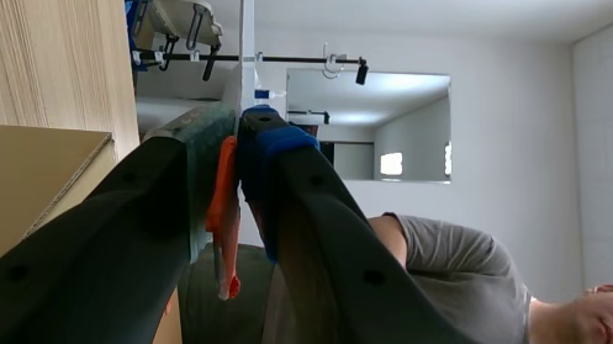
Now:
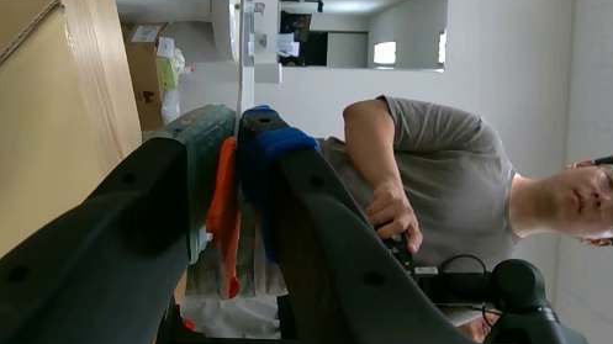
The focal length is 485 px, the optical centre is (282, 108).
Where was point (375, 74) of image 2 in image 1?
[382, 186]
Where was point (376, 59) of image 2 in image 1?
[383, 170]
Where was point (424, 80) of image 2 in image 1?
[431, 193]
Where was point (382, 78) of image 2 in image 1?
[390, 190]
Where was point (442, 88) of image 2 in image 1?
[448, 201]
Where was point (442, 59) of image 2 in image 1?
[448, 171]
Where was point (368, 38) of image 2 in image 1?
[374, 149]
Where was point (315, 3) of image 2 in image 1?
[321, 115]
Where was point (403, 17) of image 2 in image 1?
[408, 129]
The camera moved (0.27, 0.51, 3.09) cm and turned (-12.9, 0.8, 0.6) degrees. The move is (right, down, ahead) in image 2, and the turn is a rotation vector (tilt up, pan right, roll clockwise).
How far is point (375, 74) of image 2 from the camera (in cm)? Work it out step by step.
Same point in image 1: (382, 186)
Lens distortion: small
With the camera's turn undone = (382, 186) rotated by (12.9, -0.8, -0.6) degrees = (374, 75)
Parallax in x = 374 - 375 = -1 px, too small to triangulate
Depth ~ 246.5 cm
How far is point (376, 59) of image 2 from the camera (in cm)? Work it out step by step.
Same point in image 1: (383, 170)
Lens distortion: small
With the camera's turn undone = (383, 170) rotated by (12.9, -0.8, -0.6) degrees = (376, 59)
Parallax in x = 376 - 376 = 0 px, too small to triangulate
Depth ~ 274.1 cm
